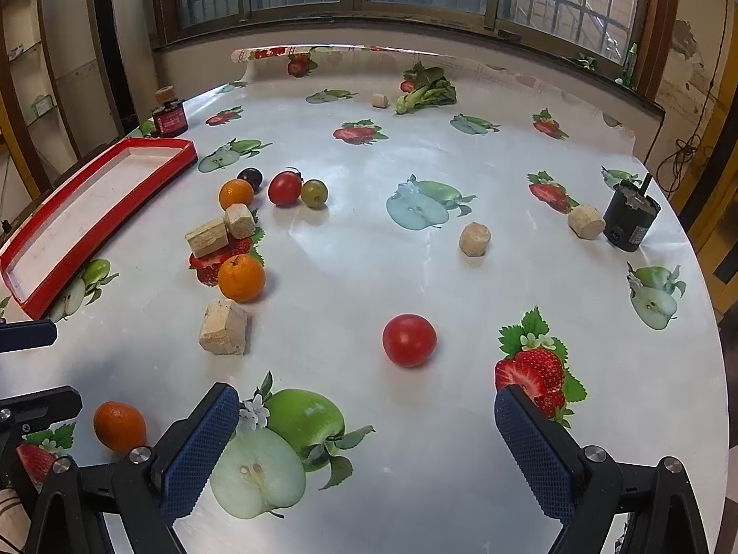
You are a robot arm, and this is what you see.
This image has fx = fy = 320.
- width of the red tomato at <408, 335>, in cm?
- 3.2 centimetres
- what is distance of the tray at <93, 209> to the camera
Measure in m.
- 0.312 metres
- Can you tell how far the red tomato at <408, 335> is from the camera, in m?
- 0.187 metres
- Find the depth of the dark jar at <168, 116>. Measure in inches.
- 15.9 inches
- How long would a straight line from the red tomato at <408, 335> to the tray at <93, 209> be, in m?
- 0.438 metres
